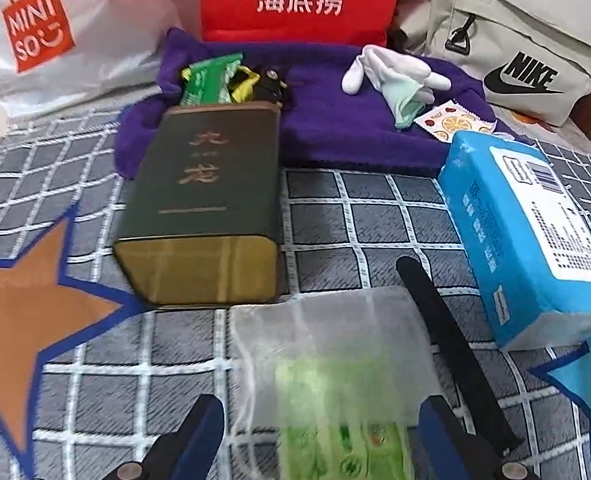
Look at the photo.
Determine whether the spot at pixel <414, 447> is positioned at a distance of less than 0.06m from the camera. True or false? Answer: false
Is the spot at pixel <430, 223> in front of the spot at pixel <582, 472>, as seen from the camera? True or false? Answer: false
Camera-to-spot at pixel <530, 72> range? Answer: 0.376m
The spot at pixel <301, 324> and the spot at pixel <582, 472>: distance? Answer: 0.208m
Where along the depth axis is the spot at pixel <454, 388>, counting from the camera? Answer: 0.167m
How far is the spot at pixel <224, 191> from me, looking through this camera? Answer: 0.164m
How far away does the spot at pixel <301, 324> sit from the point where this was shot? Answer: 0.188m
